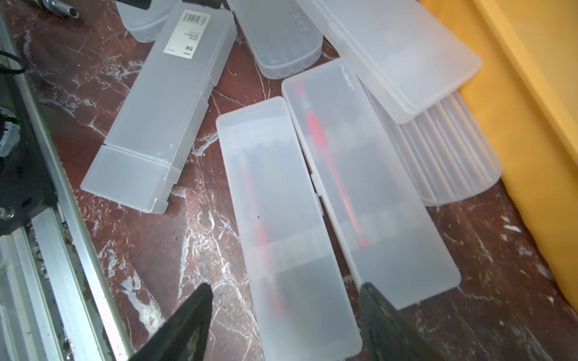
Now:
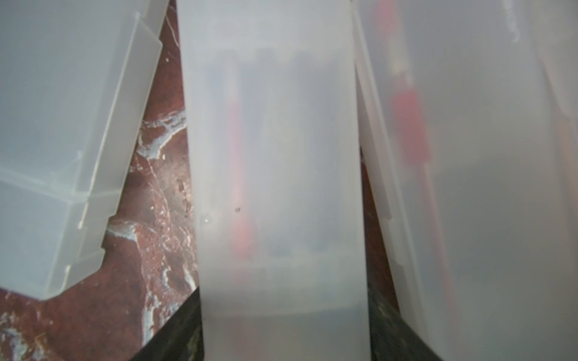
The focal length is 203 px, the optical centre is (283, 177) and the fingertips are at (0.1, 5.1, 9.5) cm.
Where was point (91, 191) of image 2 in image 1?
[171, 164]
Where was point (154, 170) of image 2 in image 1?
[198, 161]
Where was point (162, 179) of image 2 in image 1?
[202, 165]
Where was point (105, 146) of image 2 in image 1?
[180, 144]
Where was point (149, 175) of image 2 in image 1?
[196, 163]
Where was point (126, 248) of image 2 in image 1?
[179, 202]
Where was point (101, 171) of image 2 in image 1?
[176, 156]
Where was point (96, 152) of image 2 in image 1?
[177, 146]
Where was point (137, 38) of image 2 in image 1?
[199, 102]
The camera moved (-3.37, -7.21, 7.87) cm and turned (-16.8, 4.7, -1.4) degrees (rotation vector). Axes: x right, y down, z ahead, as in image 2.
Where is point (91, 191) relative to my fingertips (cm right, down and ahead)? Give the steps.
Match in image 1: (171, 164)
Lens distortion: small
Corrected for the turn = (171, 164) rotated by (16.8, -4.7, 1.4) degrees = (140, 95)
Parallax in y = 95 − 191 = -96 px
Pixels from centre = 95 − 177 = -82 px
Depth = (focal length × move down − pixels from centre × move ahead) ÷ parallax = (203 × (-7.21) − (-82) × 7.87) ÷ (-96) = (-1463.63 − (-645.34)) ÷ (-96) = -818.29 ÷ (-96) = 8.5 cm
Right of the camera = (x − centre x) × depth ÷ focal length = (91 − 283) × 8.5 ÷ 203 = -8.0 cm
Down from the camera = (y − centre y) × depth ÷ focal length = (191 − 177) × 8.5 ÷ 203 = 0.6 cm
Offset = (right, down, depth) − fingertips = (-8.0, 0.6, 8.5) − (0.1, 5.1, 9.5) = (-8.1, -4.5, -1.0) cm
Would closing now pinch that exact spot? no
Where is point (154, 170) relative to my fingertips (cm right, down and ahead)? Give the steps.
Match in image 1: (198, 161)
Lens distortion: small
Corrected for the turn = (198, 161) rotated by (16.8, -4.7, 1.4) degrees = (172, 93)
Parallax in y = 93 − 170 = -77 px
Pixels from centre = 93 − 177 = -84 px
Depth = (focal length × move down − pixels from centre × move ahead) ÷ parallax = (203 × (-7.21) − (-84) × 7.87) ÷ (-77) = (-1463.63 − (-661.08)) ÷ (-77) = -802.55 ÷ (-77) = 10.4 cm
Right of the camera = (x − centre x) × depth ÷ focal length = (154 − 283) × 10.4 ÷ 203 = -6.6 cm
Down from the camera = (y − centre y) × depth ÷ focal length = (170 − 177) × 10.4 ÷ 203 = -0.4 cm
Offset = (right, down, depth) − fingertips = (-6.6, -0.4, 10.4) − (0.1, 5.1, 9.5) = (-6.7, -5.5, 0.9) cm
Would closing now pinch that exact spot? no
